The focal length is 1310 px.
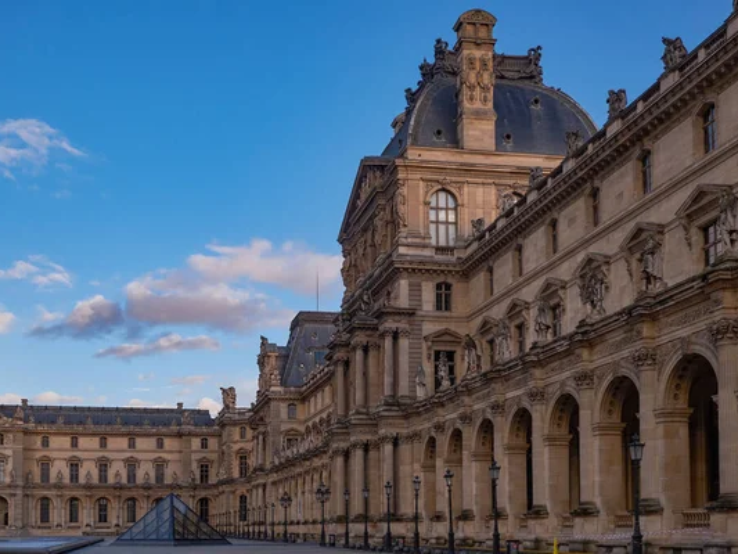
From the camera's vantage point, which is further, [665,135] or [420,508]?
[420,508]

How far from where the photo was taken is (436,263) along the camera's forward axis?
6782 centimetres

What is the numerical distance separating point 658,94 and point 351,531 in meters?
37.9

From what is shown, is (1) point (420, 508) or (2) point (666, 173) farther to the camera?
(1) point (420, 508)

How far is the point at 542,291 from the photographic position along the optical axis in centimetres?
5502

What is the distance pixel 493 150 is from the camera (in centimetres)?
7008

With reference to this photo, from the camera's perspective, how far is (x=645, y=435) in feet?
122

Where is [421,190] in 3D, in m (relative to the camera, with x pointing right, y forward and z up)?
(2.77, 69.07, 4.55)

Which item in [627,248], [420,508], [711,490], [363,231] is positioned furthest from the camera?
[363,231]

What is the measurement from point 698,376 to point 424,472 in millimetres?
27847

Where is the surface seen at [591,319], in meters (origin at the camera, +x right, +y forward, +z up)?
(7.29, 42.99, -1.38)

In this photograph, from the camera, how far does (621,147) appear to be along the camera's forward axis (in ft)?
153

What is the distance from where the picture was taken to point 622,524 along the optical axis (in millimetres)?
39958

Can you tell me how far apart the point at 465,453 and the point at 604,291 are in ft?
37.5

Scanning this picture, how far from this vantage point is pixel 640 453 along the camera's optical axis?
31.9m

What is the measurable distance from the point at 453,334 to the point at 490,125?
11.6m

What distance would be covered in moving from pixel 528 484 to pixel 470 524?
299 centimetres

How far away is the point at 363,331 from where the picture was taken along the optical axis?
7094cm

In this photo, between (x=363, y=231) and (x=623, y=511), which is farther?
(x=363, y=231)

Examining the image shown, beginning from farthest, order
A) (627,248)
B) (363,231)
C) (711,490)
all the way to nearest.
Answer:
(363,231) > (627,248) > (711,490)

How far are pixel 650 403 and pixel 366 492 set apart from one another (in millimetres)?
31465

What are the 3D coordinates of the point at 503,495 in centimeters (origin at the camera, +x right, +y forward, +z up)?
(525, 5139, -853)

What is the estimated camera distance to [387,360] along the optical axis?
68.1 m
